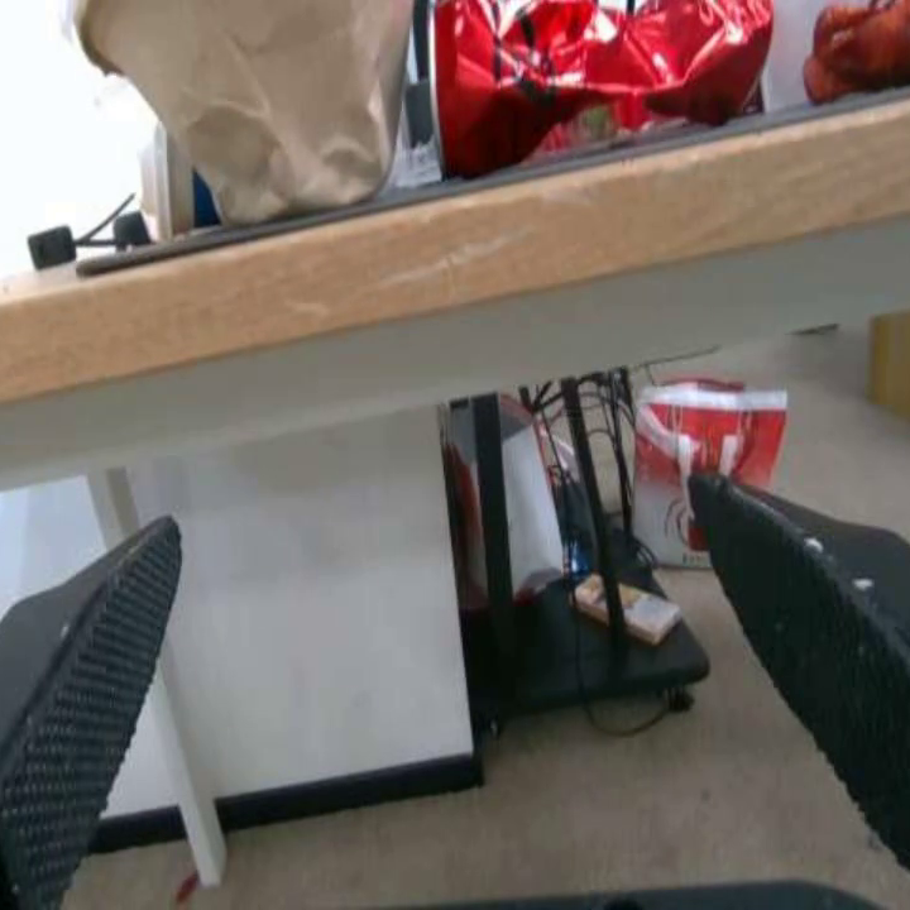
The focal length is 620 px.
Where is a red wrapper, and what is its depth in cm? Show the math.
Location: (520, 65)
Edge pixels: (434, 87), (753, 87)
Size in the image = 753 - 434 = 319 px
Physical size: about 12.2 cm
Depth = focal length * physical size / size in the image = 620 * 12.2 / 319 = 23.7 cm
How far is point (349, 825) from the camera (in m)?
0.992
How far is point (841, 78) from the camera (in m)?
0.230
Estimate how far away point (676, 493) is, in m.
1.353
